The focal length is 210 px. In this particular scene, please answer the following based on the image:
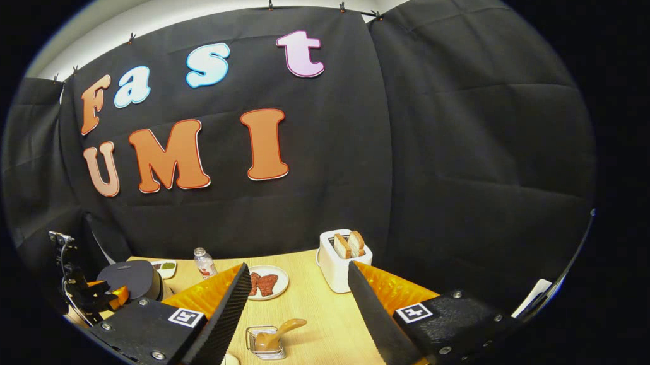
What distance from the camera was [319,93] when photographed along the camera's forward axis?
2.432 ft

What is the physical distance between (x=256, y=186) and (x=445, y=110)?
807mm

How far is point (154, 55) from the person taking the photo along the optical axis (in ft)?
1.511

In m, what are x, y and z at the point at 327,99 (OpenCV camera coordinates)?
(0.019, -0.384, 0.757)

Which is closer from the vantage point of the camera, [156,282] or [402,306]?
[402,306]

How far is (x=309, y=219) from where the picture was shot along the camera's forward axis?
34.07 inches

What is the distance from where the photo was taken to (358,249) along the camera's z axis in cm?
54.8

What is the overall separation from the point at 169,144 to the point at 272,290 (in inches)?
29.04

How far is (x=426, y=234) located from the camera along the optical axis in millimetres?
752

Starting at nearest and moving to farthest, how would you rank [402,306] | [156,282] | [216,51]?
[402,306] < [156,282] < [216,51]

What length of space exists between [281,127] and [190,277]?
78.7 centimetres

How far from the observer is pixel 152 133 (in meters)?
0.564

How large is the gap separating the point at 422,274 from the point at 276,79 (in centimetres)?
113.9

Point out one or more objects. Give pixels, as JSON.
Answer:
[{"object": "spoon", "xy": [277, 335]}]

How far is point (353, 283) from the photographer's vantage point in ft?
0.436

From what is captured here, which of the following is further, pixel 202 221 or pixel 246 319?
pixel 202 221

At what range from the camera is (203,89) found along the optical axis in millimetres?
600

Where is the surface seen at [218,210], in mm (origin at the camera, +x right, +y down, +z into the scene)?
(-437, 136, 742)
